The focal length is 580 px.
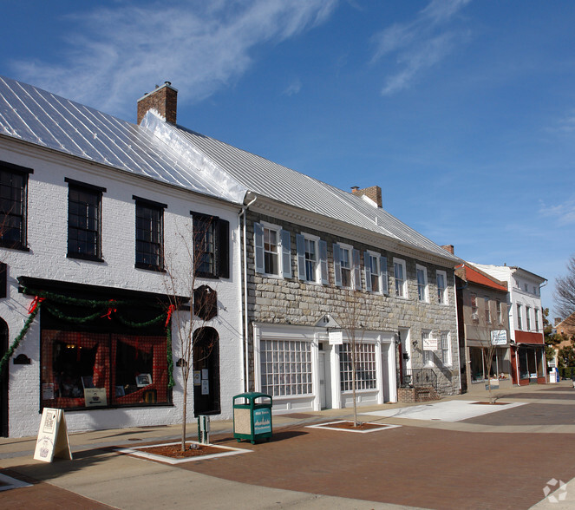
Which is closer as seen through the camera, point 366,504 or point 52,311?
point 366,504

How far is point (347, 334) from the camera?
21.3 meters

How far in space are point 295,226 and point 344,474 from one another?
11.8 m

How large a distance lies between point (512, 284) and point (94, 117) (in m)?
29.6

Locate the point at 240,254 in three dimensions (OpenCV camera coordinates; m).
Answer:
(-1.41, -0.01, 17.52)

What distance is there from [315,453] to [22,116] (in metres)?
10.6

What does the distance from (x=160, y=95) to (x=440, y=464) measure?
16.4 m

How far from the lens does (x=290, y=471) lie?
936cm

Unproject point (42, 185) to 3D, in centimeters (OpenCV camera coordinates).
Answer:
(-553, -158, 1312)

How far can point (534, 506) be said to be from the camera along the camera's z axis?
271 inches

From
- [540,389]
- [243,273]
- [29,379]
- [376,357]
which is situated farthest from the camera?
[540,389]

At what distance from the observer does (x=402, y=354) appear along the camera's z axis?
25453 mm

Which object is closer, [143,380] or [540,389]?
[143,380]

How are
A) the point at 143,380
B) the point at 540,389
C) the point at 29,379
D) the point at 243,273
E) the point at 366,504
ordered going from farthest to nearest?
the point at 540,389 → the point at 243,273 → the point at 143,380 → the point at 29,379 → the point at 366,504

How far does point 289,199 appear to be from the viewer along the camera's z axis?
20.2m

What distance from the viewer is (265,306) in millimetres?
18141

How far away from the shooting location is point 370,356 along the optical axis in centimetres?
2302

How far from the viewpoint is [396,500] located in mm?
7324

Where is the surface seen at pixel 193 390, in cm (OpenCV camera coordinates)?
(-258, 374, 1597)

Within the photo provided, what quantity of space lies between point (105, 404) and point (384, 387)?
524 inches

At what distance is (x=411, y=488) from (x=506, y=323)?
1244 inches

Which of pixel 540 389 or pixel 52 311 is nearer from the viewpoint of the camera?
pixel 52 311

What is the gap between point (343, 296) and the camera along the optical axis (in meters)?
21.6
